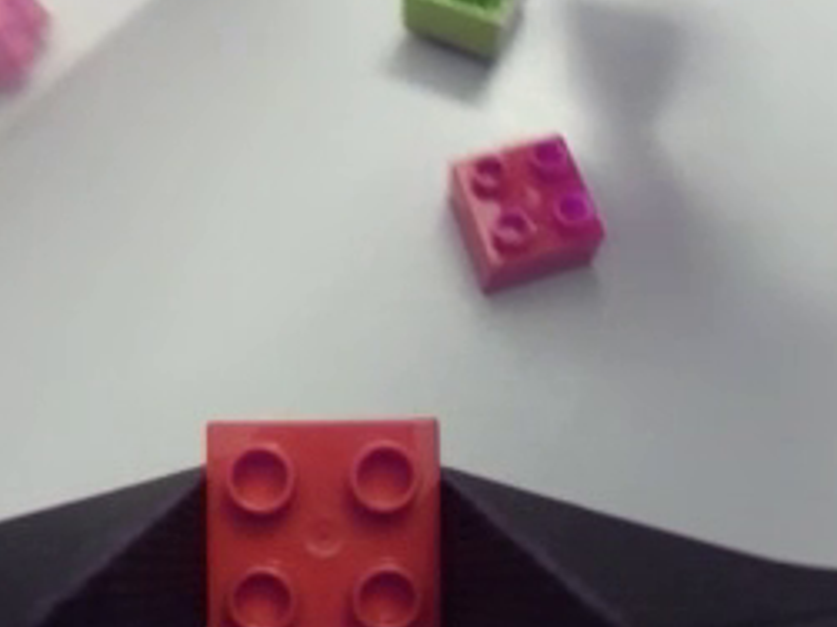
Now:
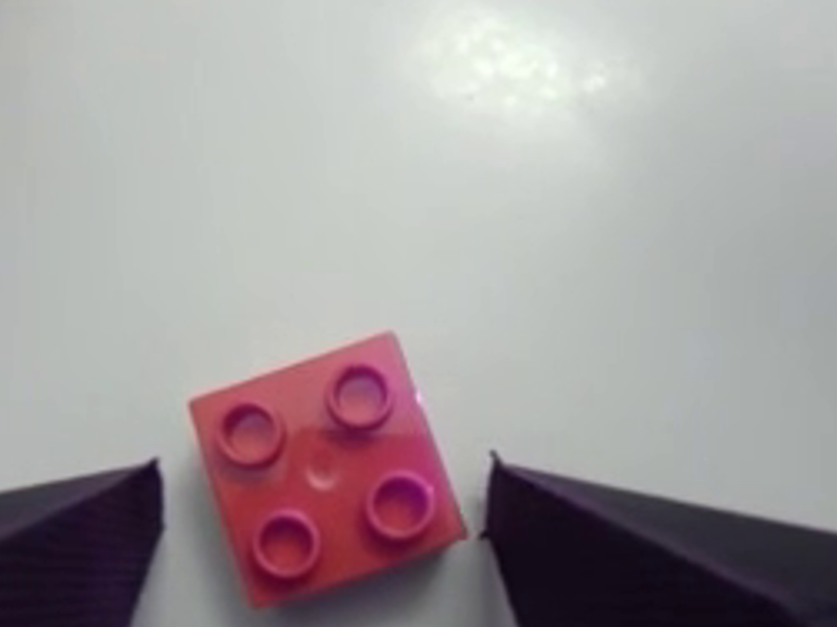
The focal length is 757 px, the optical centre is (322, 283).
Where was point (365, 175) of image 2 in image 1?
[527, 79]
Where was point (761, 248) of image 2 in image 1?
[760, 134]
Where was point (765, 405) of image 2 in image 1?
[766, 219]
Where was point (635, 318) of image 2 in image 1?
[685, 164]
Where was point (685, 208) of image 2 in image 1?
[713, 108]
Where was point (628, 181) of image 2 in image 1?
[679, 92]
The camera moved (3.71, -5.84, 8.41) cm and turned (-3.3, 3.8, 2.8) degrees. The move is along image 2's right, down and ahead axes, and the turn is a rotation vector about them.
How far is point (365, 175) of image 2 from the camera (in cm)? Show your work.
Match in image 1: (527, 79)
Lens distortion: too large to triangulate
Estimated depth ≈ 13.5 cm
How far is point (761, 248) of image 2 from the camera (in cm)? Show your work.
Match in image 1: (760, 134)
Lens distortion: too large to triangulate
Estimated depth ≈ 12.6 cm
